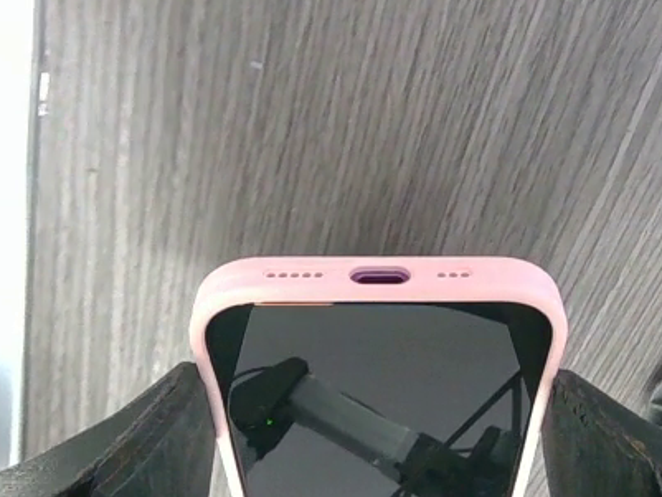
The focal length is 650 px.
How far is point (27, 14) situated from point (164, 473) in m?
0.095

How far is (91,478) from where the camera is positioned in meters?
0.084

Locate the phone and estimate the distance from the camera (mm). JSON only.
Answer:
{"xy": [370, 464], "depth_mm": 152}

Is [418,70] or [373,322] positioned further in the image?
[418,70]

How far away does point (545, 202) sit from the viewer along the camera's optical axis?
0.169 m

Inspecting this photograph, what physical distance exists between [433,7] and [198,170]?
0.065 m

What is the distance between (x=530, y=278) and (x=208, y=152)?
79 millimetres

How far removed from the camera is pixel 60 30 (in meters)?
0.141

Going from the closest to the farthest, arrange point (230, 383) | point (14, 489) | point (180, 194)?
point (14, 489)
point (230, 383)
point (180, 194)

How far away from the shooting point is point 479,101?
0.155 metres

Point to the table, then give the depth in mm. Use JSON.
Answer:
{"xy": [362, 101], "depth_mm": 153}

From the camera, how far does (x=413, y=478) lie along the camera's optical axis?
155 mm

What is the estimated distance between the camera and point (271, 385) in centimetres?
13.6

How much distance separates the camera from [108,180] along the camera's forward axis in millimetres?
156

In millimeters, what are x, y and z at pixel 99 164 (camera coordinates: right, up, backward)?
(-52, 19, -154)

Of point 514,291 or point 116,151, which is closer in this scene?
point 514,291

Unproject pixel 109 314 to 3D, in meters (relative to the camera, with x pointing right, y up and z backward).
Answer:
(-0.057, -0.017, -0.172)

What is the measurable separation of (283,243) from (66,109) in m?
0.056

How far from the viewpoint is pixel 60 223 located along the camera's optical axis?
0.160 meters
